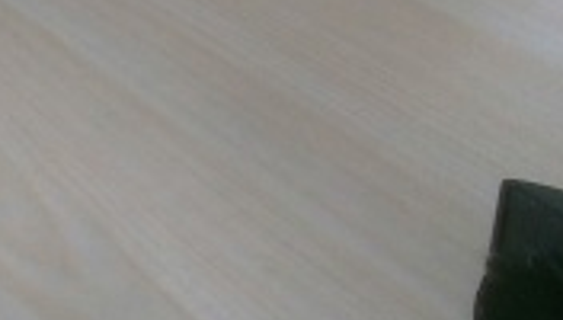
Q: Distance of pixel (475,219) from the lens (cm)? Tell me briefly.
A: Along the camera's viewing axis, pixel (475,219) is 17.1 centimeters out.
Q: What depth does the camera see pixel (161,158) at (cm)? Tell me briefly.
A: The image puts pixel (161,158) at a depth of 17.5 centimeters.
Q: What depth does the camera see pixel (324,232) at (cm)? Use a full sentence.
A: From the look of it, pixel (324,232) is 16.6 centimeters from the camera.
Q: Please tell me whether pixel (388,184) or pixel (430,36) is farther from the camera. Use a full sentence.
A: Out of pixel (388,184) and pixel (430,36), the one further from the camera is pixel (430,36).
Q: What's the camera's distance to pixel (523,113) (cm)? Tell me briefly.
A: The distance between the lens and pixel (523,113) is 19.1 centimeters.
